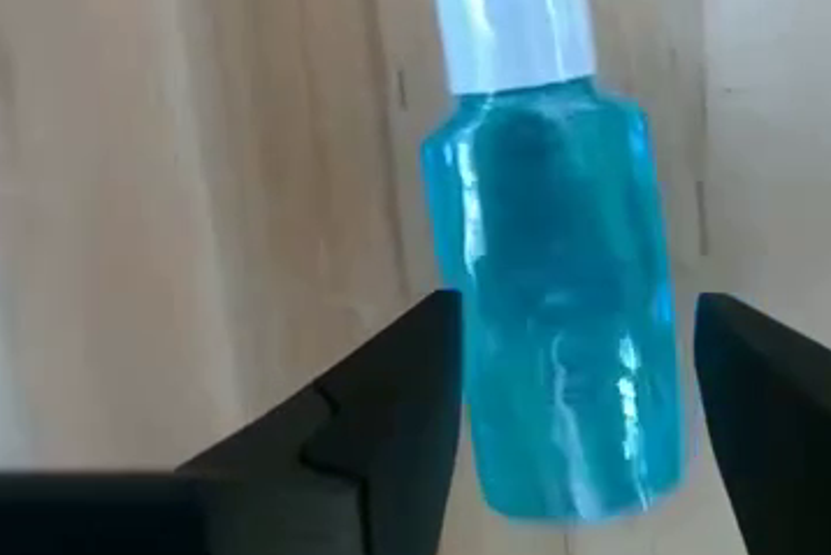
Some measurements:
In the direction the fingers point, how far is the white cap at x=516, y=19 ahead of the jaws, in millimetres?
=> about 20 millimetres
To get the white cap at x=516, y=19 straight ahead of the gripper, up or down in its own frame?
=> up
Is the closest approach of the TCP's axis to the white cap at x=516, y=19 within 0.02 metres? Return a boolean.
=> false
